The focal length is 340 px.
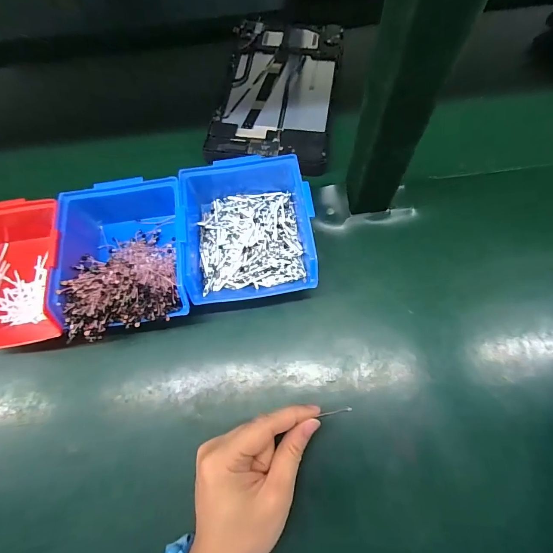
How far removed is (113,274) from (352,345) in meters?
0.246

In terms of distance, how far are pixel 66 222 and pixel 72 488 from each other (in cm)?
24.5

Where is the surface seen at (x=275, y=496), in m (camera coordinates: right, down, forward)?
(0.000, 0.156, 0.245)

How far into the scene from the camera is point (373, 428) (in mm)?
312

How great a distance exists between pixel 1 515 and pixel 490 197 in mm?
576

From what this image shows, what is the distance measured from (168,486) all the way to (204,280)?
0.609 feet

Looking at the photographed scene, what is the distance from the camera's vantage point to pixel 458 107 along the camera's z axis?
1.469 ft

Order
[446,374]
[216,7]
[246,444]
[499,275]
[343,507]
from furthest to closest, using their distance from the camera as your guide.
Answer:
[216,7]
[499,275]
[446,374]
[343,507]
[246,444]

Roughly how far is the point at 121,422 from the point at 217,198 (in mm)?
250

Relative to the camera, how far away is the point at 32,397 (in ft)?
1.102

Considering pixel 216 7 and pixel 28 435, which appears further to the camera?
pixel 216 7

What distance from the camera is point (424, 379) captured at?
32.4 cm

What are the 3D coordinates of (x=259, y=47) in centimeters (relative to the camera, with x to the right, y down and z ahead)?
(-2.3, -31.9, 46.1)

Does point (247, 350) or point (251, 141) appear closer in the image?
point (247, 350)

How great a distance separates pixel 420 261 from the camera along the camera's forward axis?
0.366m

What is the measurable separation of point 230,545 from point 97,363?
20.3cm

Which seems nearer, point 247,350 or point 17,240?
point 247,350

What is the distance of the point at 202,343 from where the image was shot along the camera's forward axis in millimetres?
344

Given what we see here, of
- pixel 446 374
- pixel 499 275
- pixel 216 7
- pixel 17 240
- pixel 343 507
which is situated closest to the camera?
pixel 343 507

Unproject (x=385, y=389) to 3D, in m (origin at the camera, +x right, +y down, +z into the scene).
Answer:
(0.103, 0.106, 0.323)

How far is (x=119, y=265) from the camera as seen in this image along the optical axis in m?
0.336

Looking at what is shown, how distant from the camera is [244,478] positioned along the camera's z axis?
0.794 feet

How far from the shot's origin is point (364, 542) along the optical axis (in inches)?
11.17
